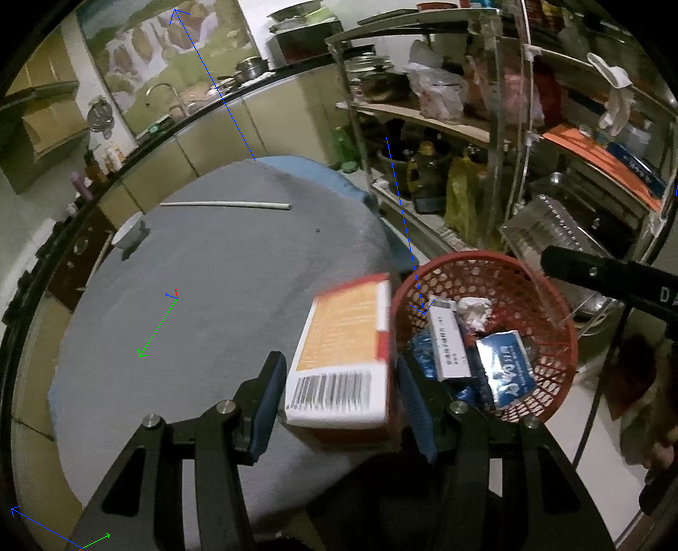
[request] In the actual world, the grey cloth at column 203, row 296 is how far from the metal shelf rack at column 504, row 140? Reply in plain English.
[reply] roughly 62.0 cm
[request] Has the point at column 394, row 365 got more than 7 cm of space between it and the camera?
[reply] Yep.
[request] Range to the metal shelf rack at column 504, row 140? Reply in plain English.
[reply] Roughly 38.9 cm.
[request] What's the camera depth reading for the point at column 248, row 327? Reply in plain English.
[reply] Its depth is about 27.3 cm.
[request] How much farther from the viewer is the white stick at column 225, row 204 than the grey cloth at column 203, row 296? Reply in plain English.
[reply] The white stick at column 225, row 204 is farther by 14.5 cm.
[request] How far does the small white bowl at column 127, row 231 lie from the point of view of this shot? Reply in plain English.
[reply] The small white bowl at column 127, row 231 sits about 47.9 cm away.
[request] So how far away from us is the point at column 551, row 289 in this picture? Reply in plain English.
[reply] I'd estimate 11.8 cm.
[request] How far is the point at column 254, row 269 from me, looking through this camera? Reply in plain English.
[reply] The depth is 32.8 cm.
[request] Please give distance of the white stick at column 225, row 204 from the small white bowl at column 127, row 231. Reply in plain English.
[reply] Somewhere around 29.9 cm.
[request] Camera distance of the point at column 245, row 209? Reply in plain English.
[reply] Its depth is about 43.3 cm.
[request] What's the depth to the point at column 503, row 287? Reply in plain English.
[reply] 32.3 cm.
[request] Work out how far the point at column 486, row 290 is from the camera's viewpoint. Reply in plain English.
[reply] The point at column 486, row 290 sits about 34.3 cm away.
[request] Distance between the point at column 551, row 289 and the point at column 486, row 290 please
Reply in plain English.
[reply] Roughly 24.4 cm.
